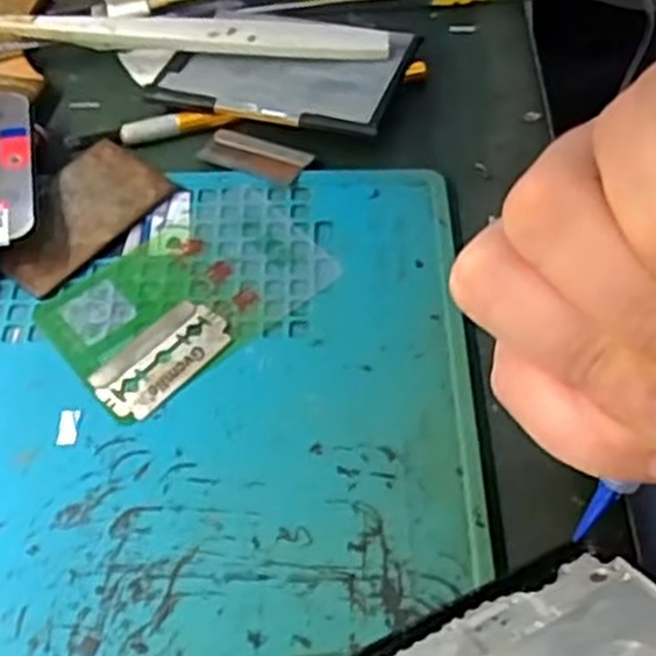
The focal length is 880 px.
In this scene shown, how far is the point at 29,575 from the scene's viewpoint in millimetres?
230

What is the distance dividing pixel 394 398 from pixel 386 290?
0.04 m

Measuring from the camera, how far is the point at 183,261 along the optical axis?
0.29 metres

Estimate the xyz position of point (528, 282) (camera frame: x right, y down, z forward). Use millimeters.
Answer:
(37, -9, 162)

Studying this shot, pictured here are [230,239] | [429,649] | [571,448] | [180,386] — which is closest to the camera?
[571,448]

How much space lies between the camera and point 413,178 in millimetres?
305

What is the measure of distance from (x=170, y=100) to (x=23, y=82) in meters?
0.06

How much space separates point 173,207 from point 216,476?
3.95 inches

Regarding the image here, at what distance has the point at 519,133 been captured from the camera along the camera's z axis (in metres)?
0.32

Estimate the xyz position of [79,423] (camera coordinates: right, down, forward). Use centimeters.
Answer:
(-7.1, 2.7, 25.4)

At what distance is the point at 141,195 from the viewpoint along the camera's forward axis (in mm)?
299

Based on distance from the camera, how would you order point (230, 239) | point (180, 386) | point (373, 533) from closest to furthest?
1. point (373, 533)
2. point (180, 386)
3. point (230, 239)

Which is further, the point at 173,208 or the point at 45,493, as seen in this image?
the point at 173,208

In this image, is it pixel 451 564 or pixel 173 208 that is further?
pixel 173 208

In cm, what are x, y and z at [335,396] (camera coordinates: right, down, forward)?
(0.2, 2.0, 25.8)

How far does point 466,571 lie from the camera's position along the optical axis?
229 mm

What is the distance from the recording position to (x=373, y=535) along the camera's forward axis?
0.769 ft

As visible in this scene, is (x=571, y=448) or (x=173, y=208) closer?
(x=571, y=448)

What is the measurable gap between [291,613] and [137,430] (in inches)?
2.70

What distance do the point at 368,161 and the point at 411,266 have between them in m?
0.05

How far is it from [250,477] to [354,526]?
32 mm

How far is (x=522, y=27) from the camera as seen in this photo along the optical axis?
14.13 inches

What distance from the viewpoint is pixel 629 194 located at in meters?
0.14
